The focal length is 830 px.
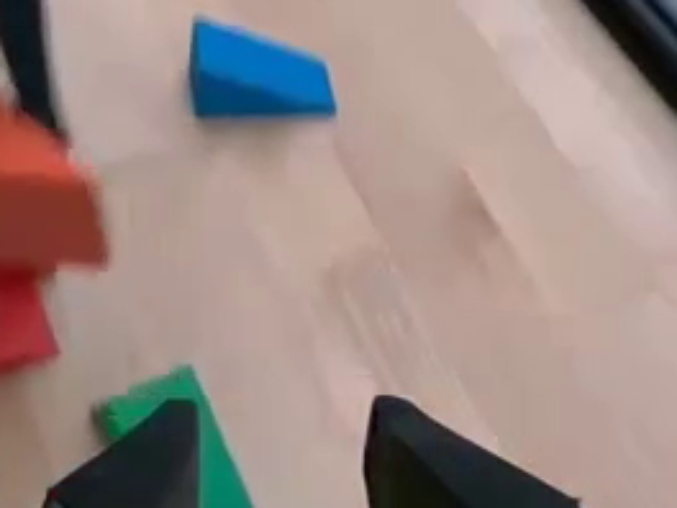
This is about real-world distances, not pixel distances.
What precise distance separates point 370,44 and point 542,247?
0.121 metres

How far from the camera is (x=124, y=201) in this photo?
30.4cm

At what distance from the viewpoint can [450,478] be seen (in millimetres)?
82

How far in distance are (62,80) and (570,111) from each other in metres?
0.218

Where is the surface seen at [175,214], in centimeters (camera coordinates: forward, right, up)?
(30.6, -6.1, 1.5)

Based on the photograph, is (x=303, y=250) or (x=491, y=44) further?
(x=491, y=44)

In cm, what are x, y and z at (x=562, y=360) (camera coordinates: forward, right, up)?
(30.6, 7.8, -3.8)

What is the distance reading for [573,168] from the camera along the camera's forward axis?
0.362m

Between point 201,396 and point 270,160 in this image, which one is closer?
point 201,396

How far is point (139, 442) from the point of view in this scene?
86 millimetres

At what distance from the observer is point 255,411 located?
26.9 centimetres

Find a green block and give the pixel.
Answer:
[208,473]

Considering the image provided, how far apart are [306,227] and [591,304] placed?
109 mm

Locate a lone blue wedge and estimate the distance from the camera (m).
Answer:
(257, 70), 0.333 m

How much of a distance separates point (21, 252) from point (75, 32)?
0.658 feet

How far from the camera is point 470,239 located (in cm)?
32.9

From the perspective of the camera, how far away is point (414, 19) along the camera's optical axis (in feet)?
1.302

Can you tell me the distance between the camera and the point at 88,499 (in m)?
0.071

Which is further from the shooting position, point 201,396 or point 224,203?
point 224,203
